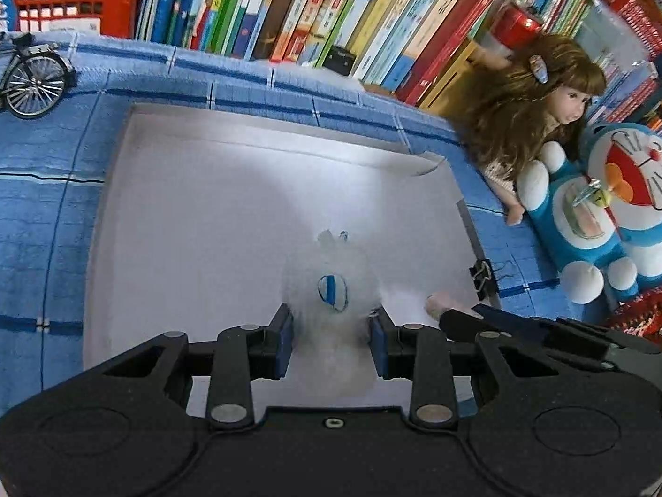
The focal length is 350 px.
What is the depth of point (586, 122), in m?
0.395
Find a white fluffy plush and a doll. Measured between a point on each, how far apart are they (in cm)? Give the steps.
White fluffy plush: pixel (342, 356), depth ≈ 13.7 cm
Doll: pixel (529, 99), depth ≈ 36.1 cm
Gap in the image plane ≈ 31.5 cm
Depth gap = 36.1 − 13.7 = 22.4 cm
Straight-line distance = √(gap in the image plane² + depth gap²) = √(31.5² + 22.4²) = 38.7 cm
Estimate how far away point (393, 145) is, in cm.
33.0
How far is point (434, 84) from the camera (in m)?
0.430
